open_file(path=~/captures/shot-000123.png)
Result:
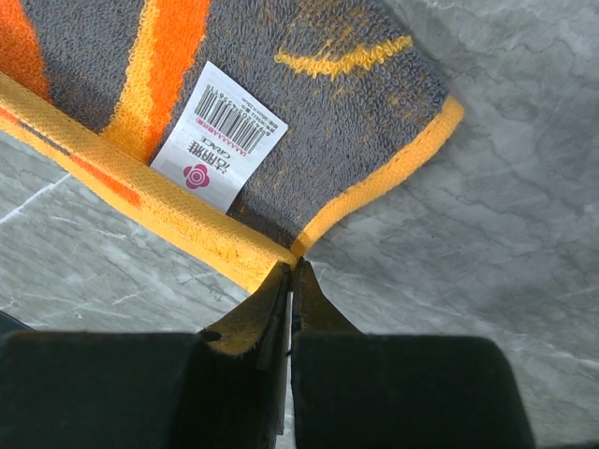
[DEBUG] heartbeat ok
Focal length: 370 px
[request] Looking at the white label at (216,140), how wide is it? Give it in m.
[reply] 0.031
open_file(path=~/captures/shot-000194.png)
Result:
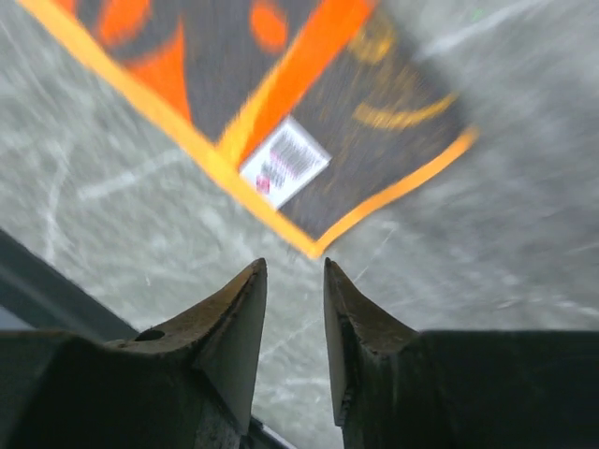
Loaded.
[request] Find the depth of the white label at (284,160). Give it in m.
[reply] 0.206
